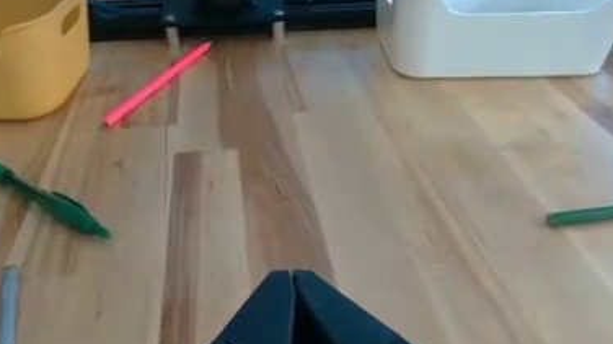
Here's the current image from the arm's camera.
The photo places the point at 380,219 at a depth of 12.3 inches.
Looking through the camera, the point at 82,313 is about 9.5 inches away.
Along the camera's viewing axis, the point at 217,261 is 10.9 inches out.
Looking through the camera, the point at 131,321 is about 9.5 inches away.
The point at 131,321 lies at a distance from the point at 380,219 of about 6.0 inches.
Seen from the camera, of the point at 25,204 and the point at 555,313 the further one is the point at 25,204.
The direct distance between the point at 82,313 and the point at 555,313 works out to 8.9 inches.
